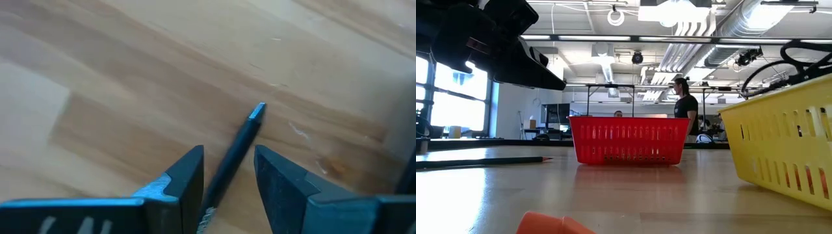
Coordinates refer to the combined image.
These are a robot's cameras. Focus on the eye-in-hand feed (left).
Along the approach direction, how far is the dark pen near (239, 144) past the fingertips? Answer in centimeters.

It's 0.5 centimeters.

